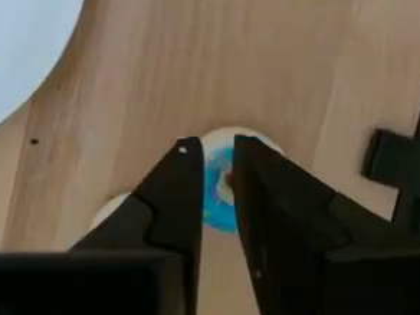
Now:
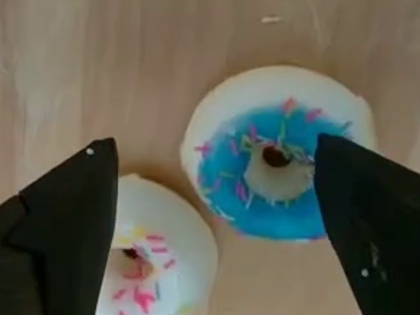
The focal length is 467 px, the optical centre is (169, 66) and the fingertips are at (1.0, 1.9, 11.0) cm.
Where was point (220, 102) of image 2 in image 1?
[208, 143]
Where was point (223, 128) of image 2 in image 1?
[209, 156]
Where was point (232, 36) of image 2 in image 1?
[212, 110]
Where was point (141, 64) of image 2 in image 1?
[158, 123]
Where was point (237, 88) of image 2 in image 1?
[216, 137]
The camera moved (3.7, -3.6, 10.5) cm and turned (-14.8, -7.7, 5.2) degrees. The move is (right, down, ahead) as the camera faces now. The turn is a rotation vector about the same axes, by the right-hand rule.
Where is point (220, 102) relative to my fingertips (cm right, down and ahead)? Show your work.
Match in image 1: (208, 143)
Lens distortion: small
With the camera's turn undone = (208, 143) rotated by (14.8, 7.7, -5.2) degrees = (273, 15)
Shift in y = 15 - 102 = -87 px
Pixels from centre = 15 - 66 = -51 px
Depth = (focal length * move down - pixels from centre * move ahead) / shift = (467 * (-3.6) - (-51) * 10.5) / (-87) = (-1681.2 - (-535.5)) / (-87) = -1145.7 / (-87) = 13.2 cm
Right of the camera = (x - centre x) * depth / focal length = (220 - 169) * 13.2 / 467 = 1.4 cm
Down from the camera = (y - centre y) * depth / focal length = (102 - 66) * 13.2 / 467 = 1.0 cm
From the fingertips = (right, down, depth) - fingertips = (1.4, 1.0, 13.2) - (1.0, 1.9, 11.0) = (0.4, -0.9, 2.2) cm
Between the fingers? no
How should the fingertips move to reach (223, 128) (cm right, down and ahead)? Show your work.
Match in image 1: (209, 156)
Lens distortion: small
With the camera's turn undone = (209, 156) rotated by (14.8, 7.7, -5.2) degrees = (275, 28)
Shift in y = 28 - 128 = -100 px
Pixels from centre = 28 - 66 = -38 px
Depth = (focal length * move down - pixels from centre * move ahead) / shift = (467 * (-3.6) - (-38) * 10.5) / (-100) = (-1681.2 - (-399)) / (-100) = -1282.2 / (-100) = 12.8 cm
Right of the camera = (x - centre x) * depth / focal length = (223 - 169) * 12.8 / 467 = 1.5 cm
Down from the camera = (y - centre y) * depth / focal length = (128 - 66) * 12.8 / 467 = 1.7 cm
From the fingertips = (right, down, depth) - fingertips = (1.5, 1.7, 12.8) - (1.0, 1.9, 11.0) = (0.5, -0.2, 1.8) cm
Between the fingers? no
